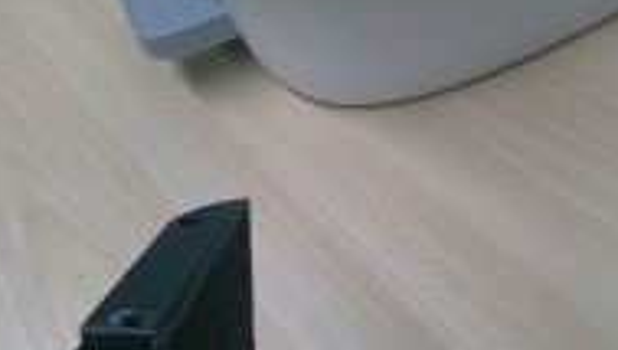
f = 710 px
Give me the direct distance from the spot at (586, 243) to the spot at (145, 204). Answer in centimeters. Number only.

13.6

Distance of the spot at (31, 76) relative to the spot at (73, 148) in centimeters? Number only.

5.1

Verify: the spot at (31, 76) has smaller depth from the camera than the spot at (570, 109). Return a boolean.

false

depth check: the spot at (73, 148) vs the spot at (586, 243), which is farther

spot at (73, 148)

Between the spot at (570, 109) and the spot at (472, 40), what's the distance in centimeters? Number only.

3.6

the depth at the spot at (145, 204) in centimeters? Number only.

23.4

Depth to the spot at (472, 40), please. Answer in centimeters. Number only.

20.8

